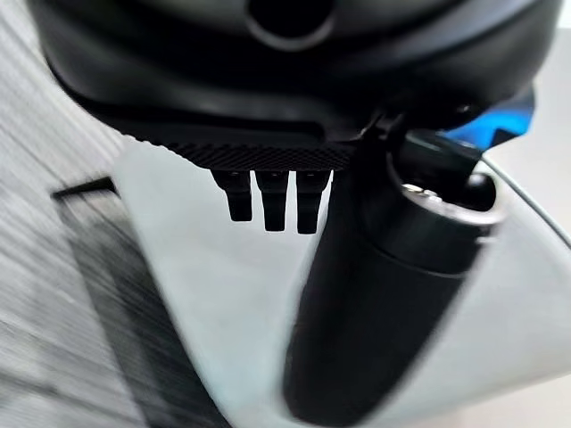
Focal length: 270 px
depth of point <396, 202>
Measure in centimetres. 6.5
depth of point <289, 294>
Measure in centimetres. 32.8
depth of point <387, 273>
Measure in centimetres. 7.2
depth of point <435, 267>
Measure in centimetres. 6.5
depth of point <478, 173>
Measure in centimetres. 6.5
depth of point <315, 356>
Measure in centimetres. 11.9
